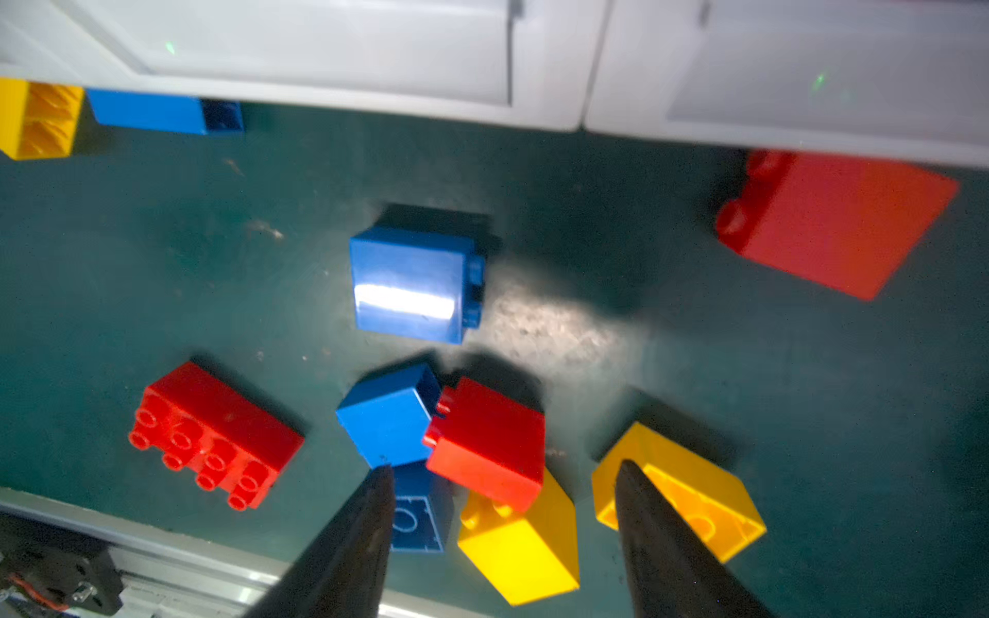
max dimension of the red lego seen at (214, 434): 6 centimetres
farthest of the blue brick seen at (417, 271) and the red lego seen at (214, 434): the red lego
